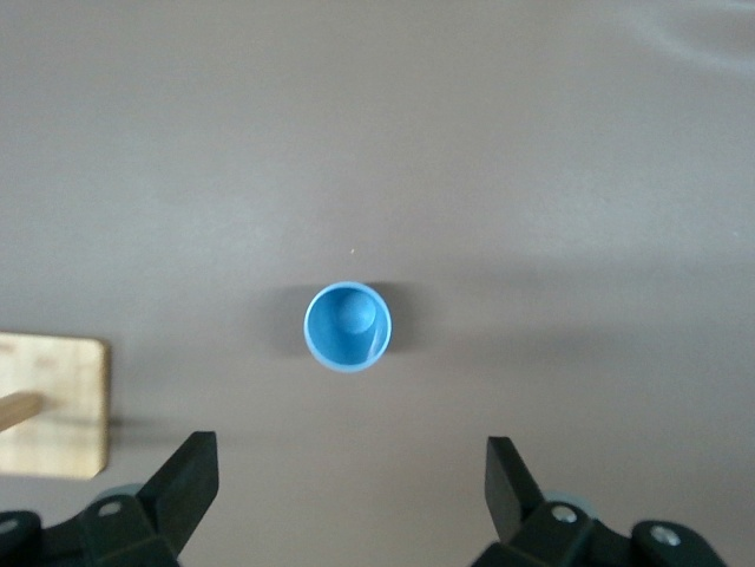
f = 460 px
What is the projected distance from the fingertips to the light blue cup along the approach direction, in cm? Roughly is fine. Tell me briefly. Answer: About 35 cm, forward only.
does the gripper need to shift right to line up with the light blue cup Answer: no
